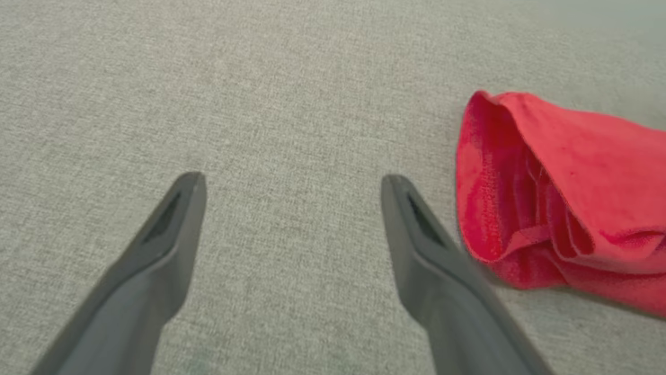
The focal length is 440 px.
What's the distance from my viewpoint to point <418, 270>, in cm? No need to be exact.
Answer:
8 cm
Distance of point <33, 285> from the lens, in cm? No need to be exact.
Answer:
14 cm
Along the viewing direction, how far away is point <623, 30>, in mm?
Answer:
386 mm
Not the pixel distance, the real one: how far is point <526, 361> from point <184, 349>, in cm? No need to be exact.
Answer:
11 cm
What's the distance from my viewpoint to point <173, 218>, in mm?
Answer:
84 mm
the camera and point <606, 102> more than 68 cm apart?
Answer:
no
